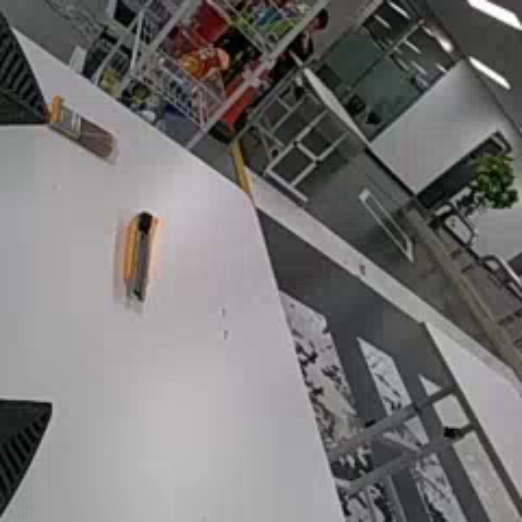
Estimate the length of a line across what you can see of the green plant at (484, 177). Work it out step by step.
Real span ≈ 76.2 cm
Edges: (481, 156), (489, 208)
Span in pixels = √((489 - 481)² + (208 - 156)²) = 53 px
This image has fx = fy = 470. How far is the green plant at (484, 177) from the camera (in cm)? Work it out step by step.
Depth = focal length · real span / span in pixels = 470 · 76.2 / 53 = 675.7 cm
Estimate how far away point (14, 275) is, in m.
0.407
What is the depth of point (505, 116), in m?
6.519
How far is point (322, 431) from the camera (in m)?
2.000
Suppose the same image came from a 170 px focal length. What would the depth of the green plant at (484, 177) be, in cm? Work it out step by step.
Depth = focal length · real span / span in pixels = 170 · 76.2 / 53 = 244.4 cm
